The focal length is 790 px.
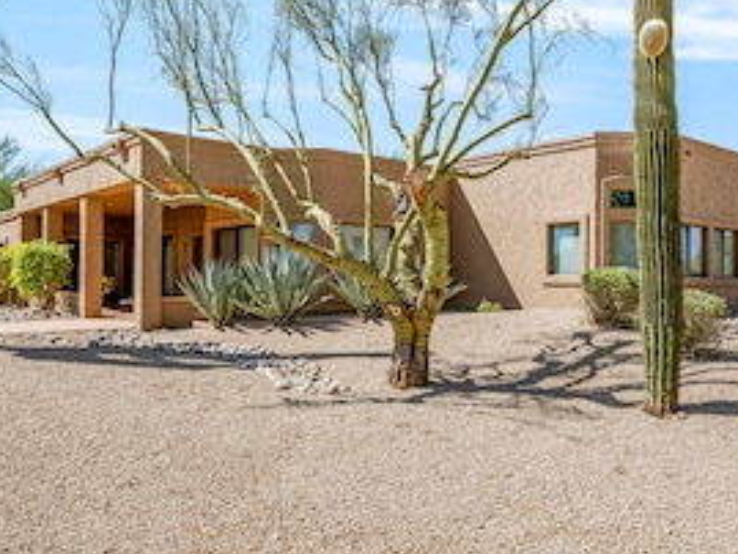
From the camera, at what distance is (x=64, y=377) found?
9.12 metres

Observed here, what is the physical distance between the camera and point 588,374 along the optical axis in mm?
9668

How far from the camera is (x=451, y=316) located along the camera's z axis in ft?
50.5

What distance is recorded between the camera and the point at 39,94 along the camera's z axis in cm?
1027

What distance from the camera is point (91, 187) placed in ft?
59.4

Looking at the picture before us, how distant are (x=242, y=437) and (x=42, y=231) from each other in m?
18.4

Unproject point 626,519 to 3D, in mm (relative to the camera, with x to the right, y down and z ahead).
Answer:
(1708, 1596, 5130)

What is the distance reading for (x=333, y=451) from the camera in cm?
657

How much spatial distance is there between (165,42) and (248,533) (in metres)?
7.53

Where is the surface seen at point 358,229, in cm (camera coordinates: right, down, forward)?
(-19, -110, 1821)

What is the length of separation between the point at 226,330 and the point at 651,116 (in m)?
8.67

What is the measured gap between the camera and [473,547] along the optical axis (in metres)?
4.74

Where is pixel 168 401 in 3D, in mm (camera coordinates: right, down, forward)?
(-1958, 1239, 8077)

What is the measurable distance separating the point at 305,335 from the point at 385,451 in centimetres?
704

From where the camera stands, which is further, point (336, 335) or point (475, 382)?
point (336, 335)

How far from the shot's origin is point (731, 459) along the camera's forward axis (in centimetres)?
634

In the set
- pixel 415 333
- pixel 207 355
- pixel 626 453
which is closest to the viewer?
pixel 626 453

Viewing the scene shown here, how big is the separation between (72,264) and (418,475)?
17734 mm

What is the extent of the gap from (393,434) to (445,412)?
2.99 feet

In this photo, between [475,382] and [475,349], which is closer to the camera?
[475,382]

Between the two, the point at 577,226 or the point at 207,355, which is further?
the point at 577,226

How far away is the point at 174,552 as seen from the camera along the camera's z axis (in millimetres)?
4656

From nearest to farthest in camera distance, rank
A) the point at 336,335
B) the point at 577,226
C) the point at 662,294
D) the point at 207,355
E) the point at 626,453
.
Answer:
the point at 626,453
the point at 662,294
the point at 207,355
the point at 336,335
the point at 577,226
